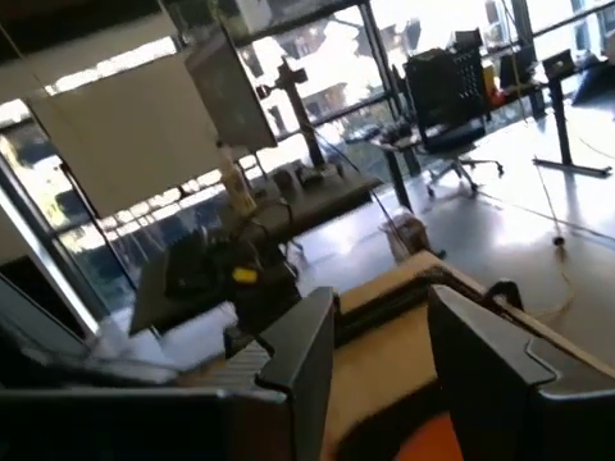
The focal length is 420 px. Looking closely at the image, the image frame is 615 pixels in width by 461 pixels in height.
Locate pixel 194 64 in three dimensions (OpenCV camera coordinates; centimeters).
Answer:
(-35.1, -51.9, 133.5)

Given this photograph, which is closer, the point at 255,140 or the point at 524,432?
the point at 524,432

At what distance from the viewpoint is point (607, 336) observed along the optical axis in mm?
1597

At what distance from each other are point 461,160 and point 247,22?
7.295 feet

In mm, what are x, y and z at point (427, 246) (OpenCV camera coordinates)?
(825, 110, 2794)

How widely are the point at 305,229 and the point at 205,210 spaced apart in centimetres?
245.9

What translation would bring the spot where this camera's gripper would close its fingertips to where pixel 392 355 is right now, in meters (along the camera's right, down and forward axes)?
(0.131, 0.202, 0.617)

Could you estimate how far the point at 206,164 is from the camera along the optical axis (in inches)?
128.04

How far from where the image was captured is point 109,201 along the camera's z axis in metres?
3.23

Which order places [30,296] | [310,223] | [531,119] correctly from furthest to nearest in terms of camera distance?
[531,119] > [30,296] > [310,223]

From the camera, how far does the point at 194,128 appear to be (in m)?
3.17

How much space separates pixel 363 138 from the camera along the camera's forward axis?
3.22 m

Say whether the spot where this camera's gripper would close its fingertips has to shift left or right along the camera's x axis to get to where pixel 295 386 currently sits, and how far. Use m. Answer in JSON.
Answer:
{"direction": "left", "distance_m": 0.022}

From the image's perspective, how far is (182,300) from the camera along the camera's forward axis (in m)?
1.15

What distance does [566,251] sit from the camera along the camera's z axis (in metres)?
2.20

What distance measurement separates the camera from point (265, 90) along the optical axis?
1.43m

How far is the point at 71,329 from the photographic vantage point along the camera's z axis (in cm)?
353.1

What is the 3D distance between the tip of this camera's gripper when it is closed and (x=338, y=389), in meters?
0.65

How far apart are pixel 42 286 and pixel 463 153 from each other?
362.2 cm

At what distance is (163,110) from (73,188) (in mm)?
894

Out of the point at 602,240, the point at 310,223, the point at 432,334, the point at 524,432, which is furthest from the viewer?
the point at 602,240

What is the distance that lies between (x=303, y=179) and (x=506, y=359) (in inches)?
55.88

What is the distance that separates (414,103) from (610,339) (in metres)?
1.55

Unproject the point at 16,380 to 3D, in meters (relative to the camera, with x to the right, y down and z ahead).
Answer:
(-0.445, 0.231, 0.674)

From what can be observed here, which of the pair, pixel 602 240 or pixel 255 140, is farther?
pixel 602 240

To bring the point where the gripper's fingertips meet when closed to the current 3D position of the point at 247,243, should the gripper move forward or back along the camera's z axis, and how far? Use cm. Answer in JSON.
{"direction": "forward", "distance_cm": 55.1}
